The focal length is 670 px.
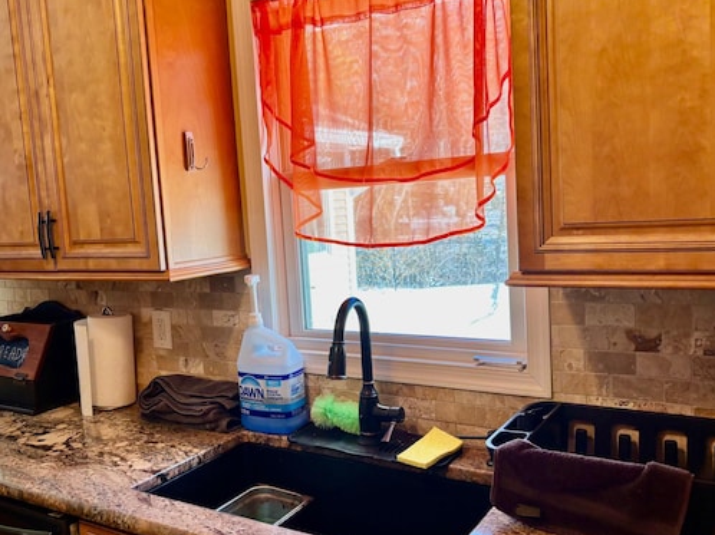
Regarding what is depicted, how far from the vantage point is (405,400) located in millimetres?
1724

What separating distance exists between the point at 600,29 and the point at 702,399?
30.0 inches

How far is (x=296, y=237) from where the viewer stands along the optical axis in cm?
186

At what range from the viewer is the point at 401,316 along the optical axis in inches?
69.6

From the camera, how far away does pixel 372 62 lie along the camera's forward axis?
5.36 feet

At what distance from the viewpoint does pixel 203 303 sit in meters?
2.02

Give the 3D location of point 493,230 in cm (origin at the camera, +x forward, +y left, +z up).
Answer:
(161, -32, 9)

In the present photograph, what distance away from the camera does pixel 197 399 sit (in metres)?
1.86

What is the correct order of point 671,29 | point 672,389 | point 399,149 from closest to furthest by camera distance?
point 671,29 < point 672,389 < point 399,149

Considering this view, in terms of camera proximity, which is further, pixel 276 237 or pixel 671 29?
pixel 276 237

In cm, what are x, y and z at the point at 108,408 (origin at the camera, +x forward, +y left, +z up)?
(202, 76, -43)

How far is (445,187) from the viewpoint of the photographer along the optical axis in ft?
5.21

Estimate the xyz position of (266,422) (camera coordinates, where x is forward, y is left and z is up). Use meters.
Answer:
(1.75, 0.24, -0.41)

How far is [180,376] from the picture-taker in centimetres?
202

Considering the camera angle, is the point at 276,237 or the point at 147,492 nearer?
the point at 147,492

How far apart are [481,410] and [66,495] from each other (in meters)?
0.95

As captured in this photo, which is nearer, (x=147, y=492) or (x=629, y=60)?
(x=629, y=60)

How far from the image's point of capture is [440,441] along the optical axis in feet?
5.07

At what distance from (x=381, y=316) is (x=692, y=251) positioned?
0.89 meters

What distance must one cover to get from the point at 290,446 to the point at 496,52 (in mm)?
1067

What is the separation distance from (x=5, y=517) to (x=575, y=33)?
1.53 m

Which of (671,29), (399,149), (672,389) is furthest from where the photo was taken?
(399,149)

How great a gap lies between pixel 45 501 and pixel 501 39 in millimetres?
1406
